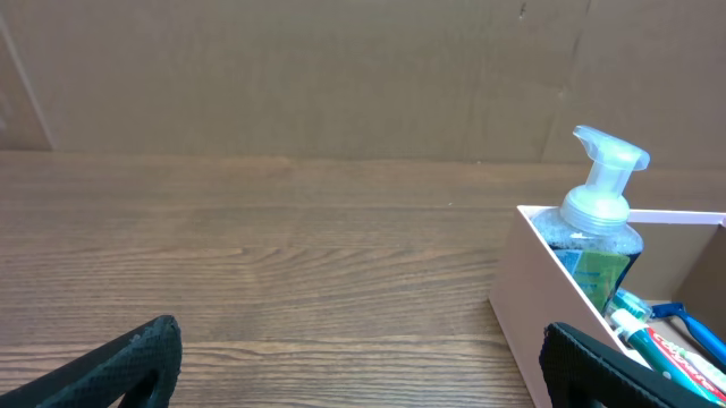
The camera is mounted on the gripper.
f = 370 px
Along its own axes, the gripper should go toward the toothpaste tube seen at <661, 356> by 22.9 centimetres to the right and 15.5 centimetres down.
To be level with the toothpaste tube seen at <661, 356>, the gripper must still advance 13.1 centimetres.
